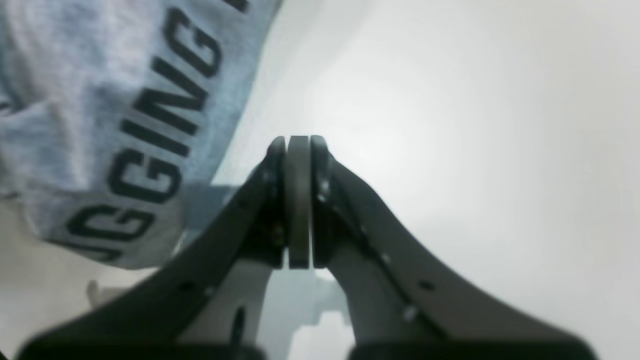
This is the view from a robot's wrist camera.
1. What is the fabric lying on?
It is lying on a plain white surface.
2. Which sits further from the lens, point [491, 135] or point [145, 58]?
Point [491, 135]
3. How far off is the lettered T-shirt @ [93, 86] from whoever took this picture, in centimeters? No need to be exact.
10 centimetres
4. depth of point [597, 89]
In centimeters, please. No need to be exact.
17 centimetres
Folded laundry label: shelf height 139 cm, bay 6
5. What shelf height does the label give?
139 cm
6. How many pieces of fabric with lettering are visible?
There is one piece of fabric with lettering.
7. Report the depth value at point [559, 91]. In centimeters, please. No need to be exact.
17 centimetres
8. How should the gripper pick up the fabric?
Pinch a raised fold and lift it gently so it doesn't slip or snag.
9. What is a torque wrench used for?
It is used to tighten a bolt or nut to a set torque.
